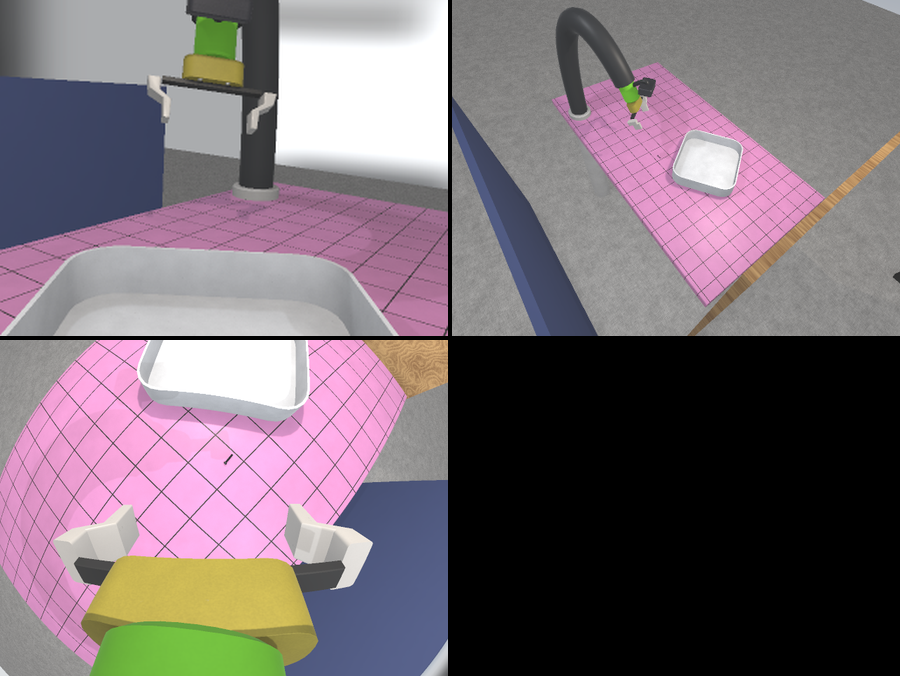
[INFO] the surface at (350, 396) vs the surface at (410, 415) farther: the surface at (410, 415)
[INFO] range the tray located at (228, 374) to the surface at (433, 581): 61.4 centimeters
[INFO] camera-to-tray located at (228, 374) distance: 25.7 centimeters
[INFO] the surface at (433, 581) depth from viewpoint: 24.2 centimeters
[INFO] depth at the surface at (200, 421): 26.3 centimeters
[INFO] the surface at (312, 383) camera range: 27.2 centimeters
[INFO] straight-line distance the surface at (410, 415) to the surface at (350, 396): 157.8 centimeters
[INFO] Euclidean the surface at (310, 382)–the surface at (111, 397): 33.9 centimeters
